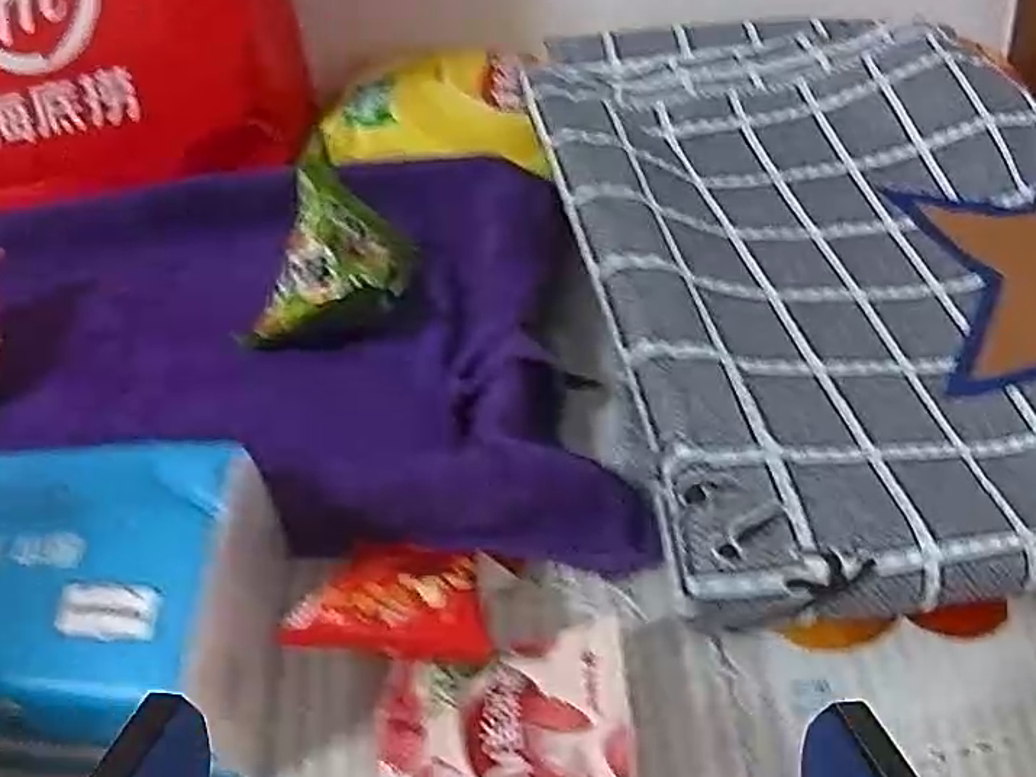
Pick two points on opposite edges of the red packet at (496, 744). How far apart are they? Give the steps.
Real size ≈ 6.9 cm
Endpoints: (378, 754), (634, 734)
Apparent size = √((634 - 378)² + (754 - 734)²) = 257 px
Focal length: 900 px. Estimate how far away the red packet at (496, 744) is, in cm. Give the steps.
Distance from the camera = focal length · real size / apparent size = 900 · 6.9 / 257 = 24.2 cm
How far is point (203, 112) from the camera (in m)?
0.390
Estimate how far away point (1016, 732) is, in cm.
22.3
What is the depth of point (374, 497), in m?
0.269
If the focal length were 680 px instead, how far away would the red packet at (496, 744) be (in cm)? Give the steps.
Distance from the camera = focal length · real size / apparent size = 680 · 6.9 / 257 = 18.3 cm
